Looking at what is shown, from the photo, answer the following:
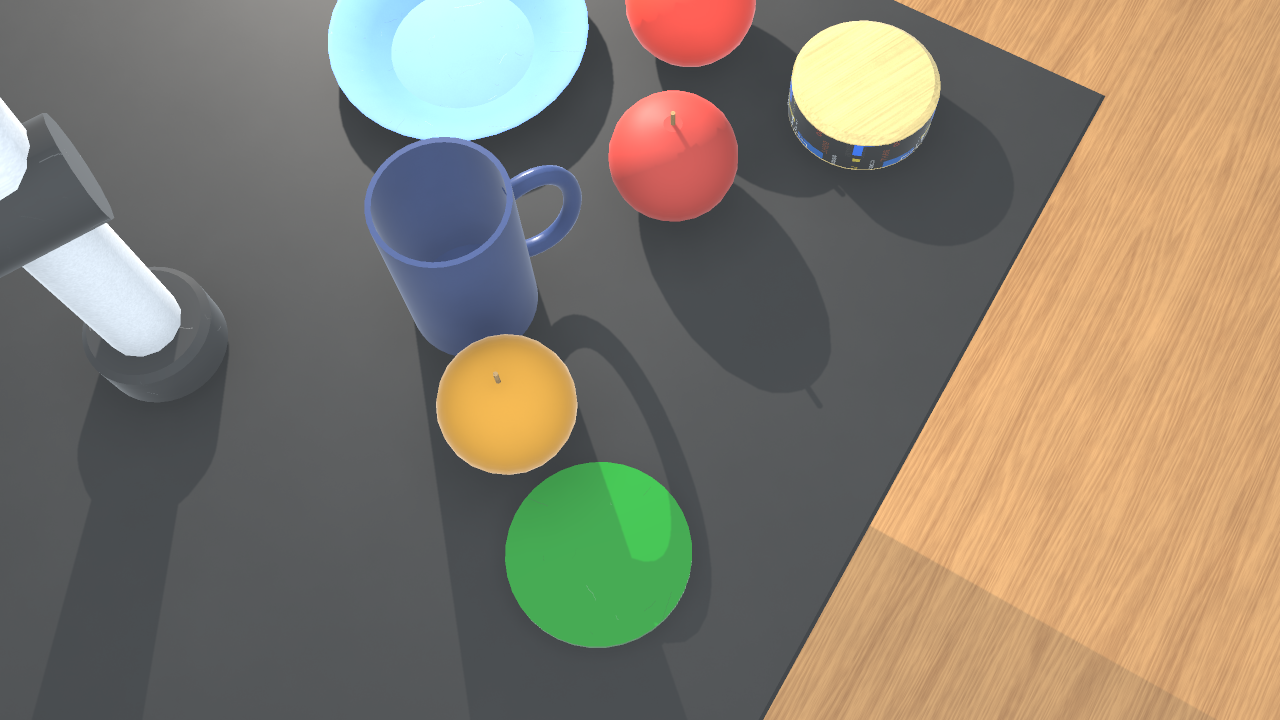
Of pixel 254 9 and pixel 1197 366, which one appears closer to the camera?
pixel 254 9

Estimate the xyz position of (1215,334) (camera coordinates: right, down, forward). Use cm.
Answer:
(64.4, -2.9, 136.5)

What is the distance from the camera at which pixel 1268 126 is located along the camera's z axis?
57.56 inches

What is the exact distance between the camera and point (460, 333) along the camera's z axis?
0.645m

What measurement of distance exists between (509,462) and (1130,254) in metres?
1.029

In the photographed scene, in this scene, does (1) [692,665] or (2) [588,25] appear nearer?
(1) [692,665]

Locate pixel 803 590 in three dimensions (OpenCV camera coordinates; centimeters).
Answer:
(8.4, 11.8, 62.3)

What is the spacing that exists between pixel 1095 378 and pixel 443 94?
89.1 cm

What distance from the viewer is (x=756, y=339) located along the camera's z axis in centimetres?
67.6

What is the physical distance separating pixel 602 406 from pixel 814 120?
20.2cm

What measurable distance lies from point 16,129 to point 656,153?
0.304m

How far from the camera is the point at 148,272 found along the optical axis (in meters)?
0.618

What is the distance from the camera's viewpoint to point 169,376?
0.644m

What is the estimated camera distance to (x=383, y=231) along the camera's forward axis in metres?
0.612

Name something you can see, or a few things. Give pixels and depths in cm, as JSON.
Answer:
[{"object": "coaster", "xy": [598, 554], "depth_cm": 62.9}, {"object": "mug", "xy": [451, 221], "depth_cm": 67.1}]

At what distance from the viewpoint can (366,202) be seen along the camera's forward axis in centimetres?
58.7

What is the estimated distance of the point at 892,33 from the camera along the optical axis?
2.320 ft

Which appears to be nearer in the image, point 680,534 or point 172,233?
point 680,534
